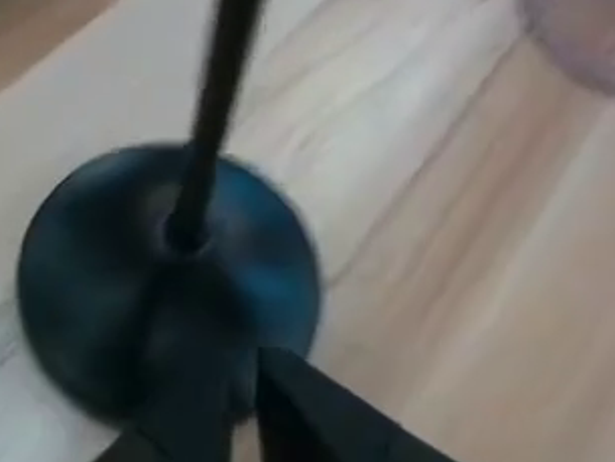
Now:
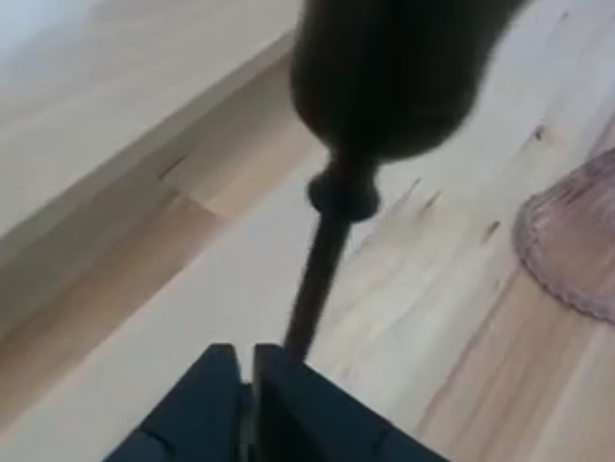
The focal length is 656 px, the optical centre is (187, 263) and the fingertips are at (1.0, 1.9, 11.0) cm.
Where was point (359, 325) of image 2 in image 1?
[328, 86]
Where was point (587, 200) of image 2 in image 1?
out of view
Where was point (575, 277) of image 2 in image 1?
[589, 43]
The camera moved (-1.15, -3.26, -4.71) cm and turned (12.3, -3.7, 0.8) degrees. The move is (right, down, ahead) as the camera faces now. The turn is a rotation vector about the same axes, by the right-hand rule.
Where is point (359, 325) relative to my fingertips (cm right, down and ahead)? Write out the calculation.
Same point in image 1: (328, 86)
Lens distortion: small
With the camera's turn undone = (328, 86) rotated by (-12.3, 3.7, -0.8) degrees = (366, 227)
Parallax in y = 227 − 325 = -98 px
Pixels from centre = 227 − 263 = -36 px
Depth = (focal length × move down − pixels from centre × move ahead) ÷ parallax = (656 × (-3.26) − (-36) × (-4.71)) ÷ (-98) = (-2138.56 − 169.56) ÷ (-98) = -2308.12 ÷ (-98) = 23.6 cm
Right of the camera = (x − centre x) × depth ÷ focal length = (359 − 187) × 23.6 ÷ 656 = 6.2 cm
Down from the camera = (y − centre y) × depth ÷ focal length = (325 − 263) × 23.6 ÷ 656 = 2.2 cm
Offset = (right, down, depth) − fingertips = (6.2, 2.2, 23.6) − (1.0, 1.9, 11.0) = (5.2, 0.3, 12.6) cm
Between the fingers? no
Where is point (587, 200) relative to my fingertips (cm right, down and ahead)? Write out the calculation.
Same point in image 1: out of view, so can't triangulate
Estimated depth ≈ 24.3 cm
Right of the camera ≈ 15.0 cm
Down from the camera ≈ -2.4 cm
Offset = (right, down, depth) − fingertips = (15.0, -2.4, 24.3) − (1.0, 1.9, 11.0) = (14.0, -4.3, 13.3) cm
Between the fingers? no
